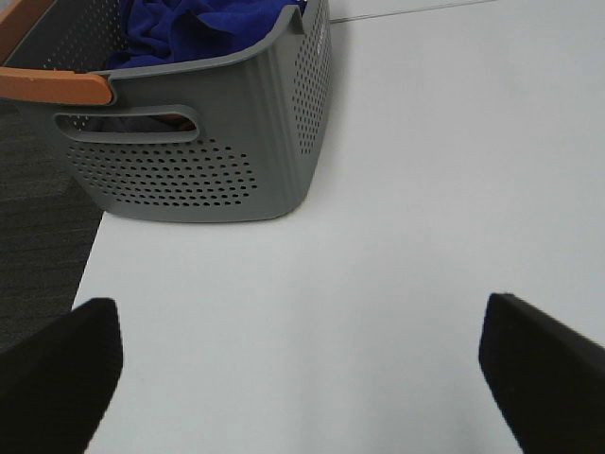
**Does the orange handle at (57, 85) come before or after the image centre in a right-to-left scan?**
after

**A gripper heading camera-left to come level with the orange handle at (57, 85) halts here. Which error is this, stopped short or overshot?**
stopped short

